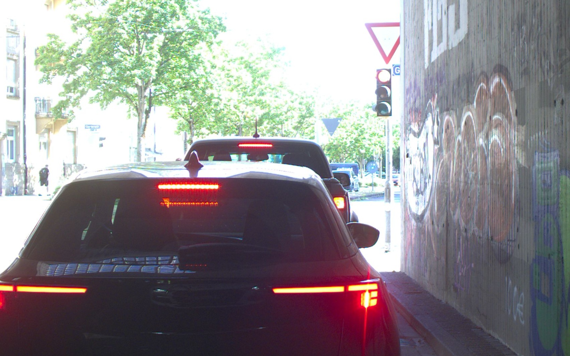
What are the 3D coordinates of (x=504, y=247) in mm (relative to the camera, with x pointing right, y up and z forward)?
(1808, -572, 9475)

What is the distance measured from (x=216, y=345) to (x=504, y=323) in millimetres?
5595

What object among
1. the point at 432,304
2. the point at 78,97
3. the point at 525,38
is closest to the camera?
the point at 525,38

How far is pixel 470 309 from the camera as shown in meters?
11.0

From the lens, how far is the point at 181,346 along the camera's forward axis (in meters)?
4.31

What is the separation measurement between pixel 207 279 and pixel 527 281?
466 cm

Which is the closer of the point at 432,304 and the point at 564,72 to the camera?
the point at 564,72

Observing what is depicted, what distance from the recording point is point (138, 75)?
176 feet

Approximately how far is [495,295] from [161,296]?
6015 mm

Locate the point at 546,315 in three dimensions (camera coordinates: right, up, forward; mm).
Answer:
(1806, -940, 7926)

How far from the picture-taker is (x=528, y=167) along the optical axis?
8601 millimetres

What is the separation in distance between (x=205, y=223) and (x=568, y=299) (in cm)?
353

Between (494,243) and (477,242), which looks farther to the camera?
(477,242)

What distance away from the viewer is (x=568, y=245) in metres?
7.34

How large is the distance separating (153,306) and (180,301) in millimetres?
109

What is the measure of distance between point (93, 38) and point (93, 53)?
3614 millimetres

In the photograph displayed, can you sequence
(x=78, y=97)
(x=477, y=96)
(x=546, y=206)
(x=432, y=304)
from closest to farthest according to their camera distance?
(x=546, y=206) < (x=477, y=96) < (x=432, y=304) < (x=78, y=97)

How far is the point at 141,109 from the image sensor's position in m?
68.0

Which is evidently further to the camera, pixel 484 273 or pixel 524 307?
pixel 484 273

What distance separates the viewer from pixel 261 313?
4.29m

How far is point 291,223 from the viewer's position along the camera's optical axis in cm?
476

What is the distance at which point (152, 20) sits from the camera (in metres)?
54.1

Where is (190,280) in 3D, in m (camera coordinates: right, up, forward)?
(-0.36, -0.38, 4.35)
